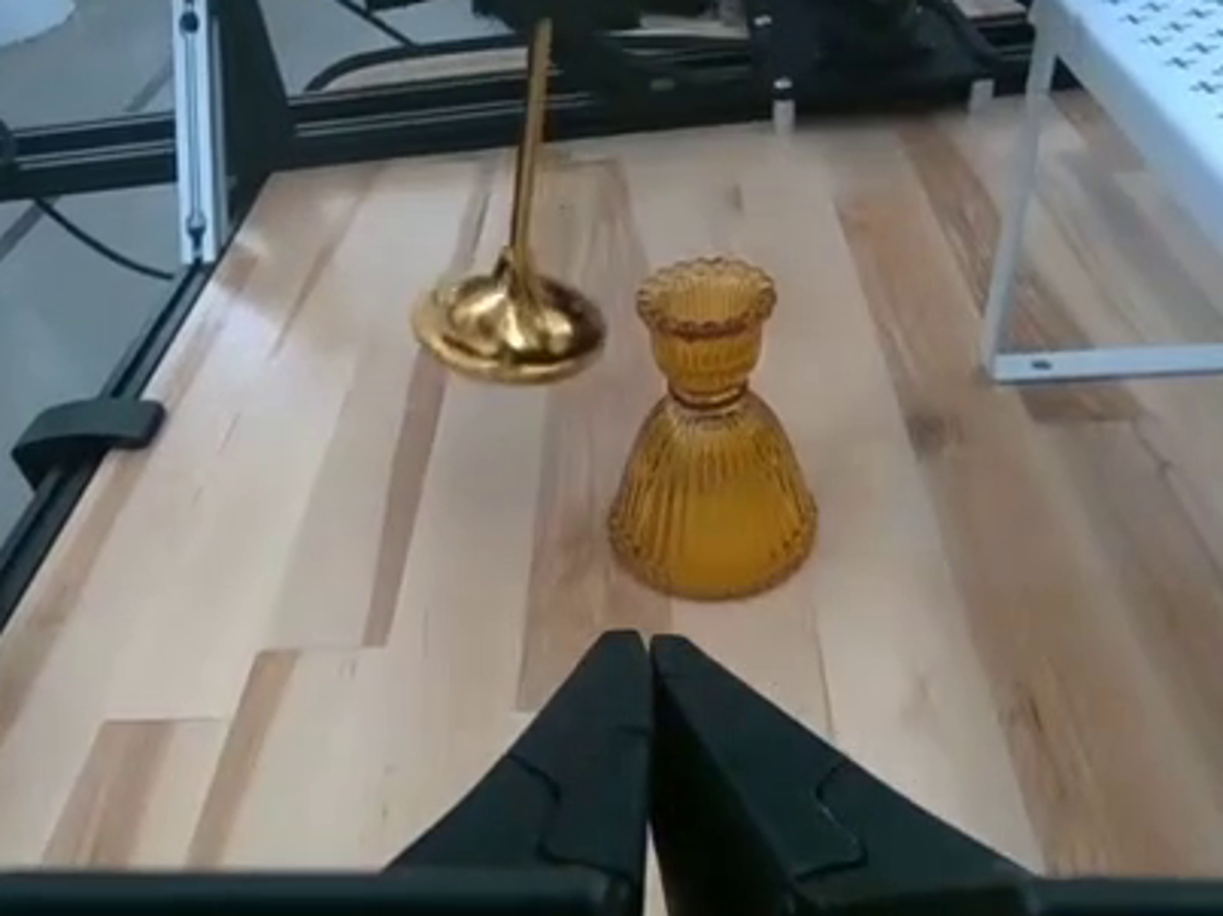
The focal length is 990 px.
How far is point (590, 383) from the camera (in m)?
0.40
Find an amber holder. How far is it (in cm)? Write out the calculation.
Location: (711, 438)
Edge pixels: (665, 267), (727, 598)
Size in the image = sqrt((727 - 665)**2 + (598 - 267)**2) = 337 px
Physical size ~ 10.2 cm
Depth = focal length * physical size / size in the image = 990 * 10.2 / 337 = 30.0 cm
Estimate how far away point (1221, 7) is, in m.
0.25
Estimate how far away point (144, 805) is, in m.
0.28
